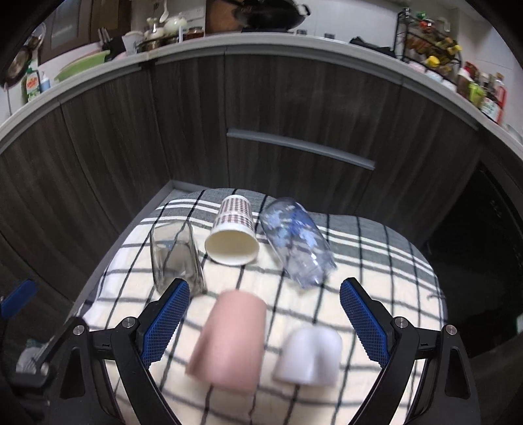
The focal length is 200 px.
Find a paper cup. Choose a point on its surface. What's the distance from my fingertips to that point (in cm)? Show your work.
Where the fingertips would meet: pixel (266, 280), depth: about 12.9 cm
Paper cup: pixel (231, 244), depth: about 26.0 cm
Forward = object depth - fingertip depth = 26.0 - 12.9 = 13.1 cm
Right of the fingertips: about -4.4 cm
Down from the fingertips: about -1.1 cm
Total distance = sqrt(forward^2 + right^2 + down^2) = sqrt(13.1^2 + (-4.4)^2 + (-1.1)^2) = 13.9 cm
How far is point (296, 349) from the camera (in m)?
0.166
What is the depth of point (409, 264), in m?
0.292
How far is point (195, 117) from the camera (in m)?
0.717
